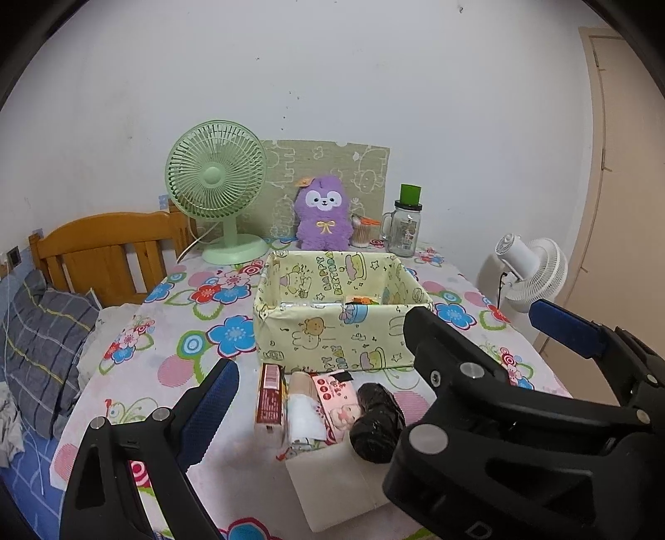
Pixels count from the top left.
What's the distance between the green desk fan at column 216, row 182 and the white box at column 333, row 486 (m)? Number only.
0.504
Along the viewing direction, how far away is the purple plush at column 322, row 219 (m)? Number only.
0.596
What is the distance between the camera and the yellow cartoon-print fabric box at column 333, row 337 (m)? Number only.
0.266
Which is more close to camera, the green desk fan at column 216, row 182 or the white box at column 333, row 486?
white box
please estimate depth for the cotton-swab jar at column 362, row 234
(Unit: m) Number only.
0.673
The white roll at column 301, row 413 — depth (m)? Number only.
0.228
